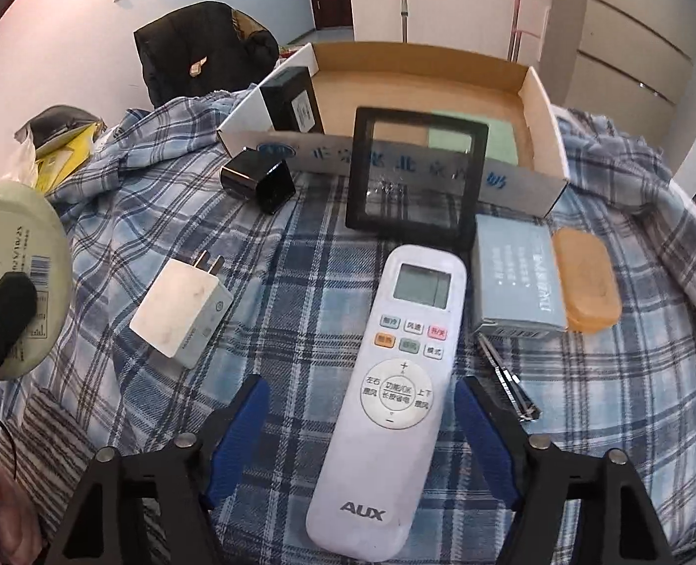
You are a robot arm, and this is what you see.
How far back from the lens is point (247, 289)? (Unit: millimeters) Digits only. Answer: 162
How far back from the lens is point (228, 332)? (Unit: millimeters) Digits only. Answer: 151
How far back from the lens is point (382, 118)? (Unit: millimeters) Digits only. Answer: 144
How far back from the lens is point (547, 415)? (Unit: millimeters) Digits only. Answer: 112
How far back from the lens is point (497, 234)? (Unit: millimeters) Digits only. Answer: 143
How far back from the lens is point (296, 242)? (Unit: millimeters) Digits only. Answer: 178
